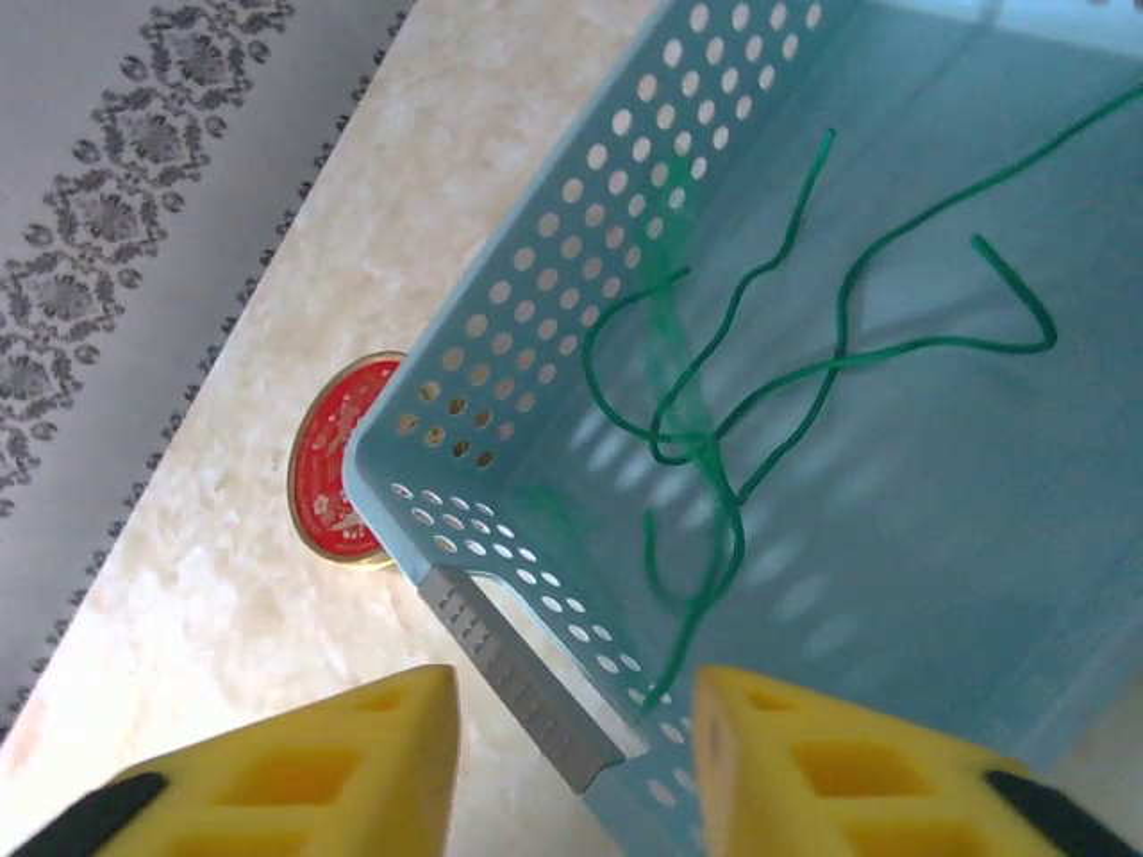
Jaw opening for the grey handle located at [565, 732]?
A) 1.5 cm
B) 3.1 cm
A
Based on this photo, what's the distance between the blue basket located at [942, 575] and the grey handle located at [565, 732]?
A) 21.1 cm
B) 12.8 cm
B
